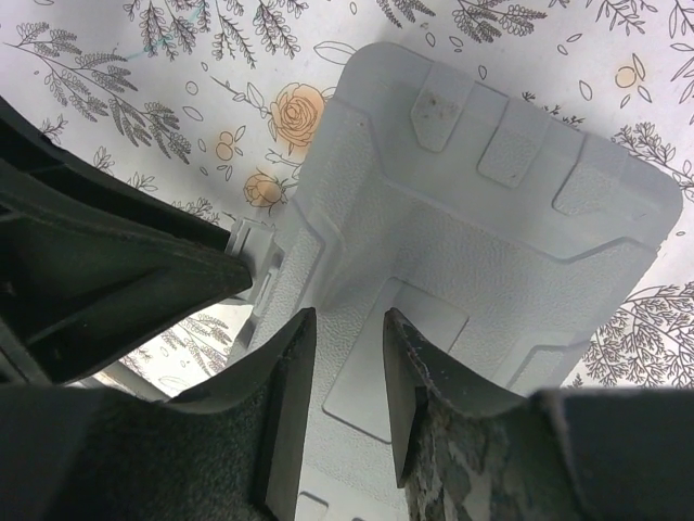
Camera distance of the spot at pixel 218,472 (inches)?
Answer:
2.1
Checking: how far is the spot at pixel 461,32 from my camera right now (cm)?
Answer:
16.6
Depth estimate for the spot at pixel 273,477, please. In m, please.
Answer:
0.073
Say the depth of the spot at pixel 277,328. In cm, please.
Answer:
16.3
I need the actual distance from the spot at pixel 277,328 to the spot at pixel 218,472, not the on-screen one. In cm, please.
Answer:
10.9
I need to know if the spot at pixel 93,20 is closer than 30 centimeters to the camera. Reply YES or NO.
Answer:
YES
